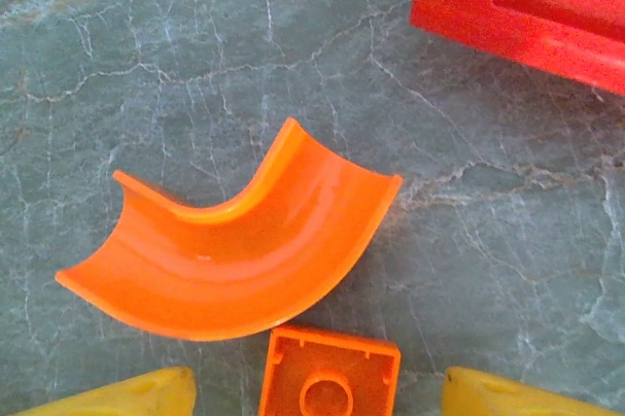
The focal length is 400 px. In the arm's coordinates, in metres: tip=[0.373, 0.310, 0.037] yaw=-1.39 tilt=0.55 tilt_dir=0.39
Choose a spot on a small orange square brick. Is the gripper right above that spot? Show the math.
Small orange square brick: pixel (327, 414)
Where the gripper would land: (322, 380)
Gap right in the image ≈ 0.002 m
Gap up in the image ≈ -0.008 m
Image right, in the arm's axes = (cos(yaw), sin(yaw)) = (cos(-1.39), sin(-1.39)) = (0.180, -0.984)
Image up, in the arm's axes = (-sin(yaw), cos(yaw)) = (0.984, 0.180)
Move = gap right × image right + gap up × image up = 0.002 × (0.180, -0.984) + (-0.008) × (0.984, 0.180) = (-0.008, -0.003) m
Target = tip + move = (0.373, 0.310) + (-0.008, -0.003) = (0.365, 0.307) m
Distance to move = √((-0.008)² + (-0.003)²) = 0.009 m
Lined up (within 0.02 m)? 0.009 < 0.02, so yes
